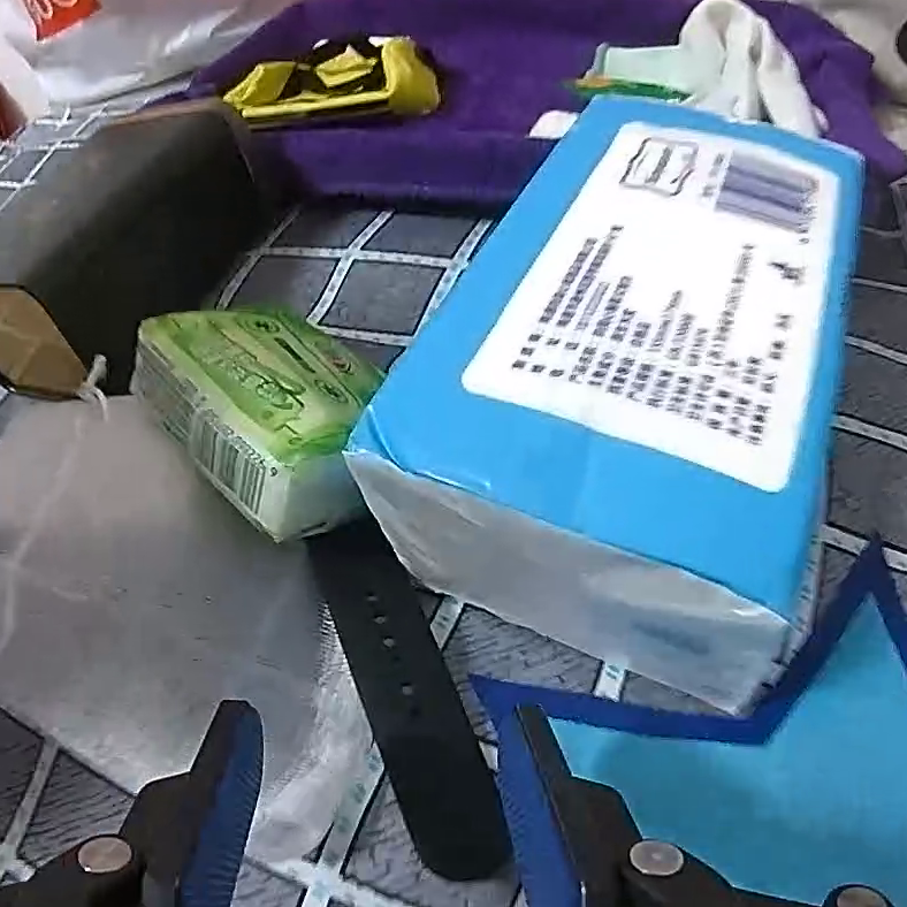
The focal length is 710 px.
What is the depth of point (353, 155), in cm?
24.4
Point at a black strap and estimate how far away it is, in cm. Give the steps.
Pixel: (446, 790)
Edge pixels: (368, 719), (455, 687)
Apparent size = √((455 - 368)² + (719 - 687)²) = 93 px
True size ≈ 2.0 cm
Depth = focal length × true size / apparent size = 710 × 2.0 / 93 = 15.3 cm
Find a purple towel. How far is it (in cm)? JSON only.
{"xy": [503, 46], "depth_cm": 33.0}
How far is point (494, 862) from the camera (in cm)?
13.4
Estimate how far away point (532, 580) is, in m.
0.137
